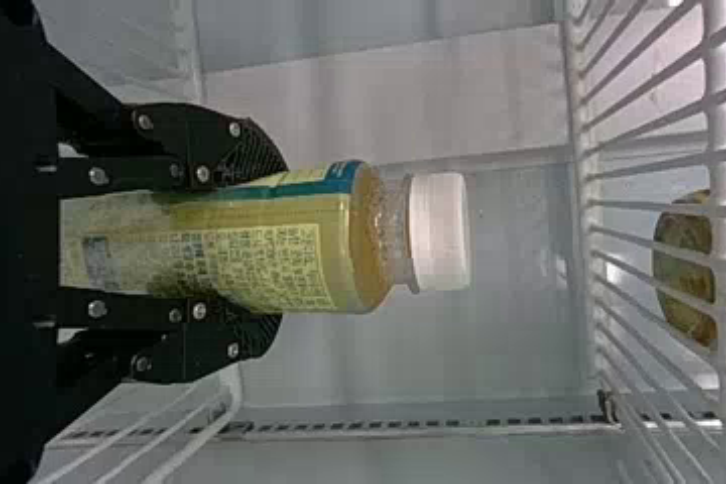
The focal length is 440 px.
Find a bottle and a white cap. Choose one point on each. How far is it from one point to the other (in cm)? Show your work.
Bottle: at (301, 240), depth ≈ 13.4 cm
White cap: at (438, 190), depth ≈ 14.1 cm
Offset in the image plane ≈ 4.5 cm
Depth offset = 14.1 - 13.4 = 0.7 cm
Straight-line distance = √(offset in the image plane² + depth offset²) = √(4.5² + 0.7²) = 4.6 cm
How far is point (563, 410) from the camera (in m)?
0.308
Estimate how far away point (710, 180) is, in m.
0.139
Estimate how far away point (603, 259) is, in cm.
27.6
